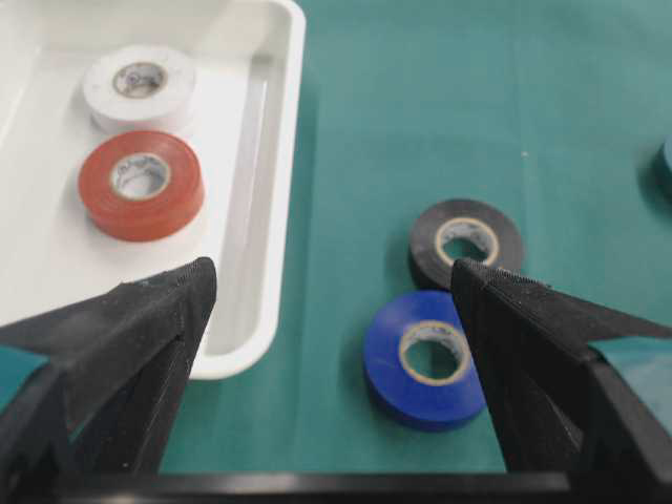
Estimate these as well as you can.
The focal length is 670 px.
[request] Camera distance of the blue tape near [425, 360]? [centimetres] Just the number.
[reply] 37.3
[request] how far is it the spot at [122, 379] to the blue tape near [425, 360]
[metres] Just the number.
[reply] 0.281
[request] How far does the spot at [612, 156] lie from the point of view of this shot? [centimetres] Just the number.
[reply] 46.0
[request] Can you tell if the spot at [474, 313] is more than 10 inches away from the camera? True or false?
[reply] false
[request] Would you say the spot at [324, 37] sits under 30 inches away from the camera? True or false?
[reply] true
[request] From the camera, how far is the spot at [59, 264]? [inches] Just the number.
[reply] 15.9
